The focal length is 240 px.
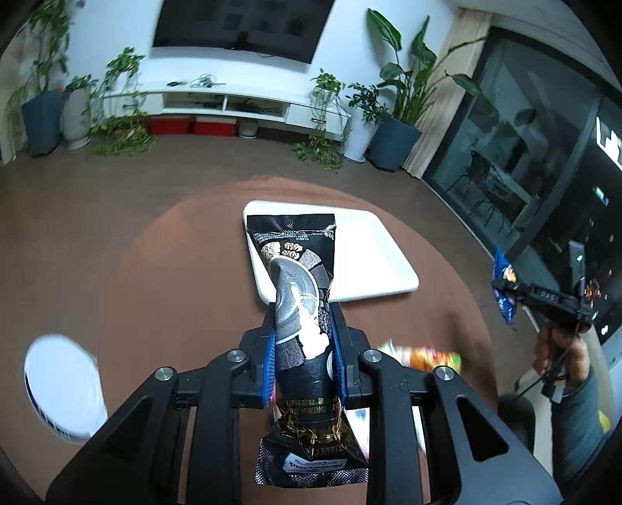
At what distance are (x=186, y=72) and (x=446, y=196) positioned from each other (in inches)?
116.72

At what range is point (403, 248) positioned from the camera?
552 millimetres

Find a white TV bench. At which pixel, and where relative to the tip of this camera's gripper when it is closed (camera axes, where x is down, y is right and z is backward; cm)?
(233, 104), offset (-123.9, -58.2, -155.7)

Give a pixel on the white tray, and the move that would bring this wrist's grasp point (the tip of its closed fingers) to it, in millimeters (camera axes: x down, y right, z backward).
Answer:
(369, 264), offset (-4, 130, -324)

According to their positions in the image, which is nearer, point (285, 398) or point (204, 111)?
point (285, 398)

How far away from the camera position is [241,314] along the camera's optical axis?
12.84 inches

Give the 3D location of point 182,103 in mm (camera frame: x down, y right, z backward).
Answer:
(-1205, -999, -1547)

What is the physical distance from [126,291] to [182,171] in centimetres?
130.4

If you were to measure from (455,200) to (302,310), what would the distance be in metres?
3.056

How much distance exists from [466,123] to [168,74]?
3209 mm

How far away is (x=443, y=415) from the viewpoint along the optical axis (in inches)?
1.83

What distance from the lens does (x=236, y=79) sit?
1.609 metres

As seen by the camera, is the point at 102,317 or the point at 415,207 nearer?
the point at 102,317

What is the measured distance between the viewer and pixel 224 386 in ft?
0.197

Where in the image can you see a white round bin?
[62,388]

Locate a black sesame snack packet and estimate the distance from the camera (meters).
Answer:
(299, 299), 0.103 meters

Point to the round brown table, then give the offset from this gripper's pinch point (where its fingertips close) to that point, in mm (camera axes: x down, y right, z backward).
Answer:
(175, 272), offset (1, -199, -207)

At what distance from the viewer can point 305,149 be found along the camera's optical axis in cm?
197.6

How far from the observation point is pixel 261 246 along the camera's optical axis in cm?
12.3

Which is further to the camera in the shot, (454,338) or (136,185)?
(136,185)

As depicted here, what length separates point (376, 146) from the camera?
220.7cm

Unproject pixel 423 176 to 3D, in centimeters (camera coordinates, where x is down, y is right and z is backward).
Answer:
(-91.0, 150.2, -264.4)
